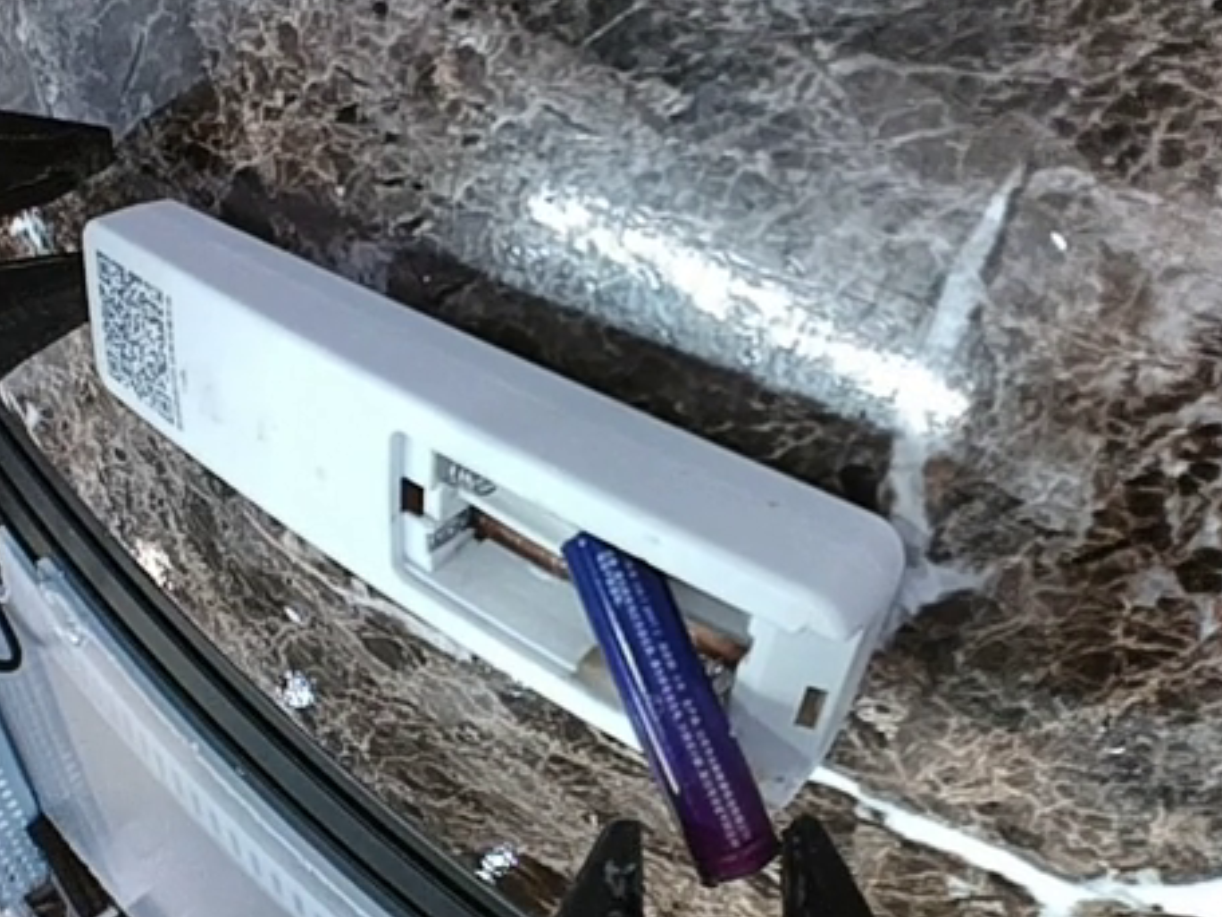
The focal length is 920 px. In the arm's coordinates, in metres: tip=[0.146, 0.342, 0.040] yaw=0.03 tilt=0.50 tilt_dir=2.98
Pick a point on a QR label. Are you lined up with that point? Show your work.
QR label: pixel (135, 317)
Spot straight below the gripper: (751, 801)
Offset right in the image ~ -0.116 m
Offset up in the image ~ 0.046 m
Image right, in the arm's axes = (cos(yaw), sin(yaw)) = (cos(0.03), sin(0.03)) = (1.000, 0.030)
Image up, in the arm's axes = (-sin(yaw), cos(yaw)) = (-0.030, 1.000)
Move = offset right * image right + offset up * image up = -0.116 * (1.000, 0.030) + 0.046 * (-0.030, 1.000) = (-0.117, 0.043) m
Target = tip + move = (0.146, 0.342) + (-0.117, 0.043) = (0.029, 0.385) m
Distance to move = sqrt((-0.117)**2 + 0.043**2) = 0.125 m
Lined up (within 0.02 m)? 0.125 >= 0.02, so no
